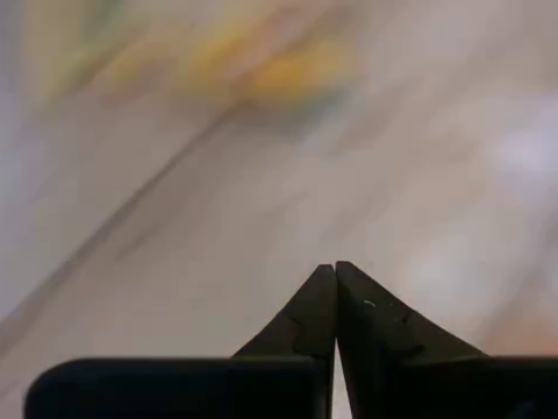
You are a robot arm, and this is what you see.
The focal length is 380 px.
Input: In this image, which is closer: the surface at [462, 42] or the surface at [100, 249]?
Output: The surface at [100, 249] sits closer.
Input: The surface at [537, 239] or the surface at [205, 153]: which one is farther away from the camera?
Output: The surface at [537, 239] is the more distant one.
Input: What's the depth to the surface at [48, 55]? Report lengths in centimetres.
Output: The surface at [48, 55] sits about 12.1 centimetres away.
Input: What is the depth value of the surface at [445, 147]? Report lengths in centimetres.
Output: Looks like 21.1 centimetres.
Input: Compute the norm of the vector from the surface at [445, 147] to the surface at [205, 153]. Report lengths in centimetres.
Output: I get 14.0 centimetres.
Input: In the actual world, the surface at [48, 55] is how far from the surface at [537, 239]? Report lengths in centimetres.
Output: About 32.0 centimetres, straight-line.
